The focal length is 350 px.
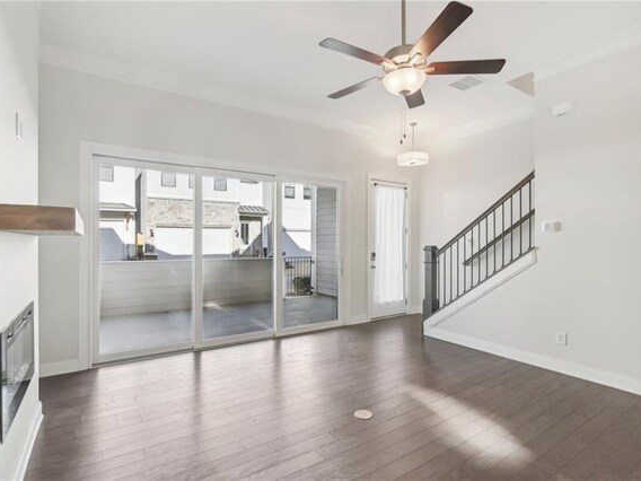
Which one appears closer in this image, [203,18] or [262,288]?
[203,18]

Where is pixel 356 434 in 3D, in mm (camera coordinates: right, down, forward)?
(257, 1409, 2550)

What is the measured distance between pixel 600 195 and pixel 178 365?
4808 millimetres

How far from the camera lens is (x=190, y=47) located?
11.8ft

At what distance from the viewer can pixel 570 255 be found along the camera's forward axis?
379cm

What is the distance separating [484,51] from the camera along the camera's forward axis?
3.70 metres

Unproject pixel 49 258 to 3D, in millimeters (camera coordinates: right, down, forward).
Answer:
(-2822, 182, 3564)

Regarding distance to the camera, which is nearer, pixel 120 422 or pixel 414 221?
pixel 120 422

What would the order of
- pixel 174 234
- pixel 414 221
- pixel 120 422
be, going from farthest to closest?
pixel 414 221 > pixel 174 234 > pixel 120 422

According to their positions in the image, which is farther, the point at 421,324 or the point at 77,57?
the point at 421,324

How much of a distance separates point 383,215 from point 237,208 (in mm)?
2706

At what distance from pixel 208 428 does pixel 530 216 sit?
4610 millimetres

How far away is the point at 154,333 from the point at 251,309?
1.46 metres

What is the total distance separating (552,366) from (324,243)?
11.4 feet

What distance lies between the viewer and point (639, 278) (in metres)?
3.34

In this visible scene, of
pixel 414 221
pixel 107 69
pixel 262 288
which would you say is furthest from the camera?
pixel 414 221

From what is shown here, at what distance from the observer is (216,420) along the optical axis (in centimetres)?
272

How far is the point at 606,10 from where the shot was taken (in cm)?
310

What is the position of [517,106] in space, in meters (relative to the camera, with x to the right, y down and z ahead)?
(2.89, -1.97, 5.21)

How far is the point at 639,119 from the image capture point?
11.0 feet

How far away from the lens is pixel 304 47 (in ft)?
11.9

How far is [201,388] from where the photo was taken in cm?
329

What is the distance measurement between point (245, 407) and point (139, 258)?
2721mm
